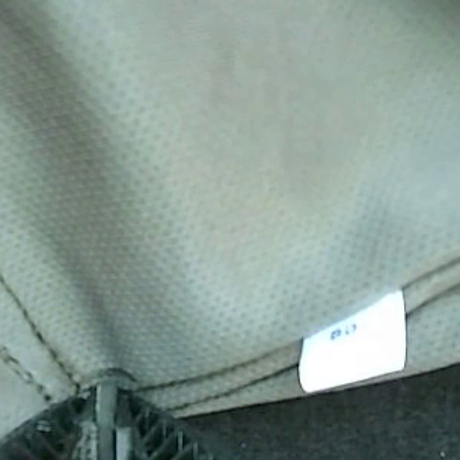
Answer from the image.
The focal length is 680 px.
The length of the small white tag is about 1.0 inches.
